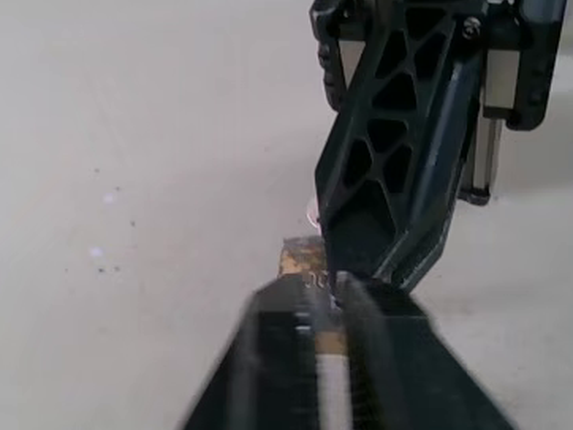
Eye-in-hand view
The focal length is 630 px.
1. distance camera point (387, 264)
Report lengths in inches. Digits only.
4.7
2. distance camera point (136, 424)
Report lengths in inches. Digits only.
8.3
3. distance camera point (349, 59)
Report lengths in inches. Digits only.
6.4
4. distance camera point (366, 288)
Report lengths in inches. Digits only.
3.5
5. distance camera point (409, 245)
Report lengths in inches. Digits only.
4.9
6. distance camera point (567, 351)
Report lengths in inches. Digits only.
9.3
